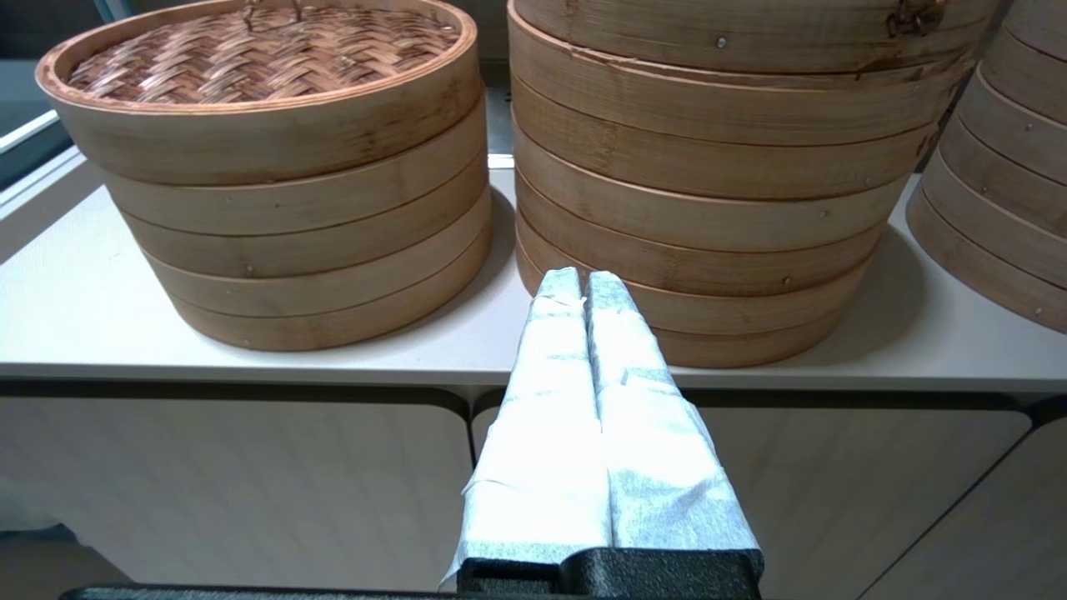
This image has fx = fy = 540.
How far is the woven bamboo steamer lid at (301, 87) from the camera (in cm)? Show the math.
True size ≈ 24.2 cm
Edge pixels: (53, 104), (478, 75)
Size in the image = √((478 − 53)² + (104 − 75)²) = 426 px
Distance = focal length × true size ÷ size in the image = 540 × 24.2 ÷ 426 = 30.7 cm
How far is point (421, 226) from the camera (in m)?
0.365
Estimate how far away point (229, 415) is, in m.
0.412
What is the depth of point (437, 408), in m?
0.398
